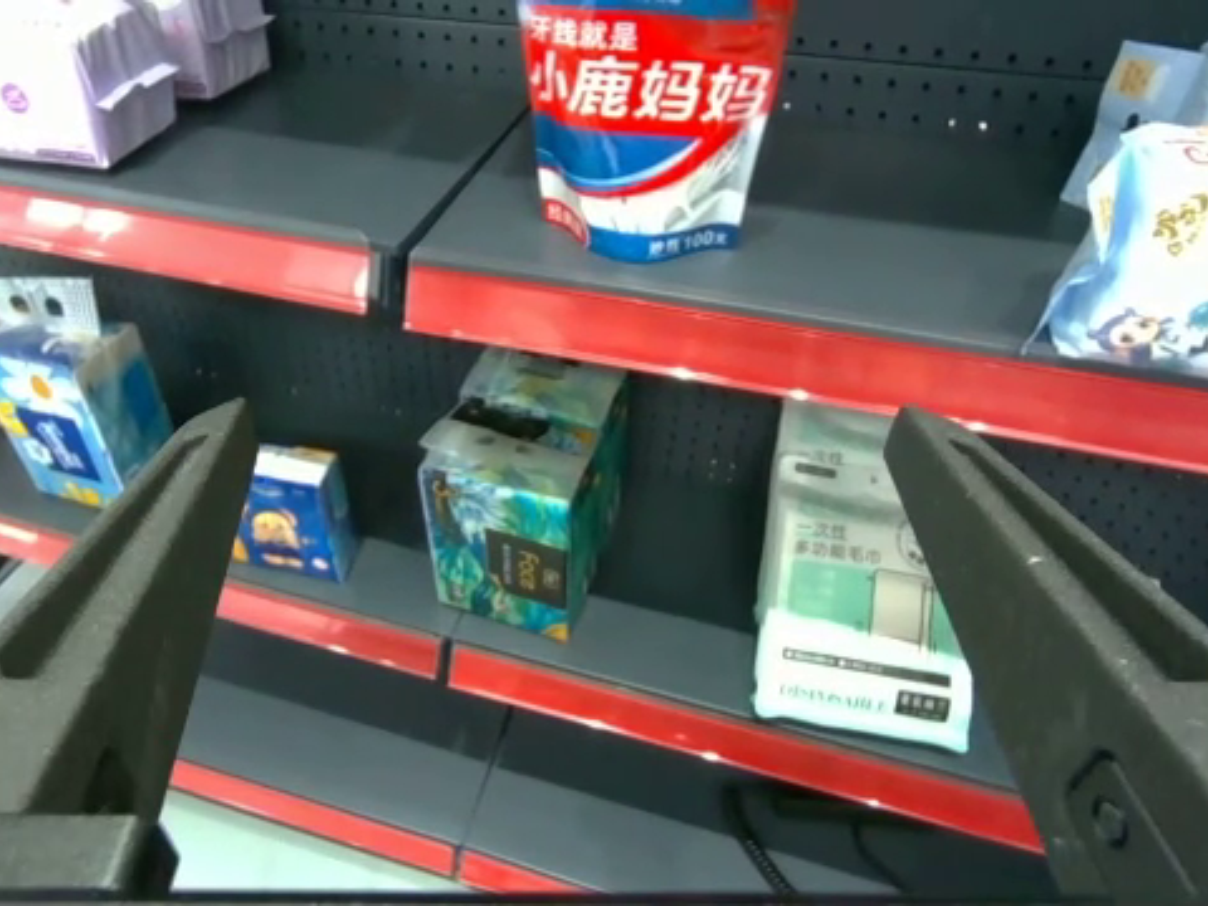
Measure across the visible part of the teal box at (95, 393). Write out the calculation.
True span ≈ 14.2 cm
Edge pixels: (11, 434), (150, 368)
Span in pixels = √((150 − 11)² + (434 − 368)²) = 154 px
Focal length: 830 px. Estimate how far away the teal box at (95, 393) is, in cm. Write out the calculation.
Distance from the camera = focal length × true span ÷ span in pixels = 830 × 14.2 ÷ 154 = 76.5 cm
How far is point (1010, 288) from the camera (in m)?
0.469
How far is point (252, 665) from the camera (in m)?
1.077
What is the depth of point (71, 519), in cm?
81.3
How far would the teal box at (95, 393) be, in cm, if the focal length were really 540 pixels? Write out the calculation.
Distance from the camera = focal length × true span ÷ span in pixels = 540 × 14.2 ÷ 154 = 49.8 cm
